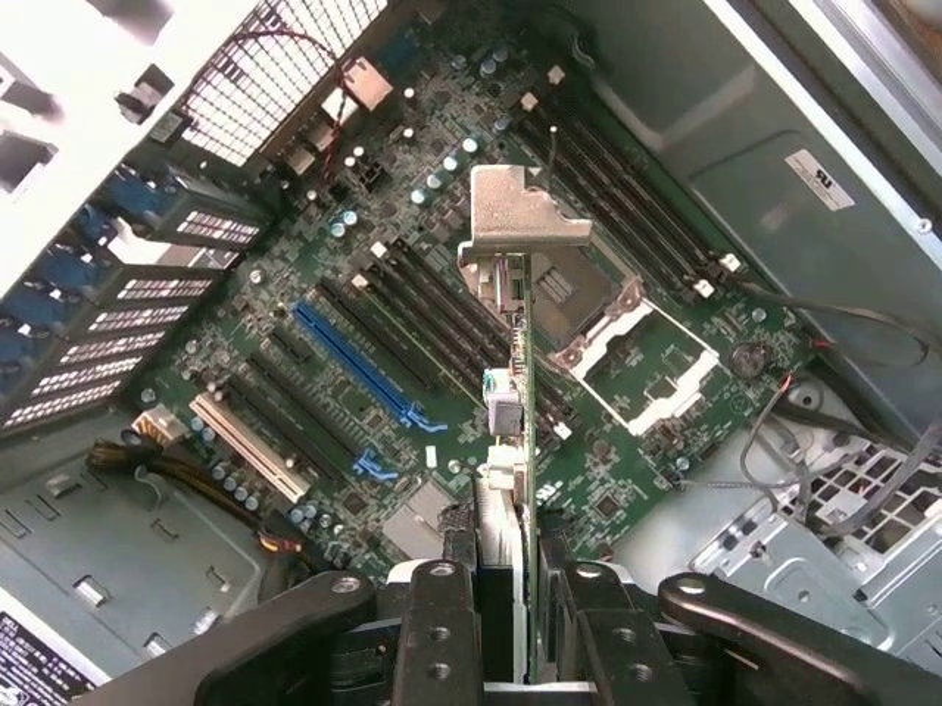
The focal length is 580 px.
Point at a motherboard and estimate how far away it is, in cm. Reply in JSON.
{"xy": [326, 381], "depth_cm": 35.0}
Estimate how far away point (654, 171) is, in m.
0.335
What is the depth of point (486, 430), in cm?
35.4
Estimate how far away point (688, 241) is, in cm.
33.7
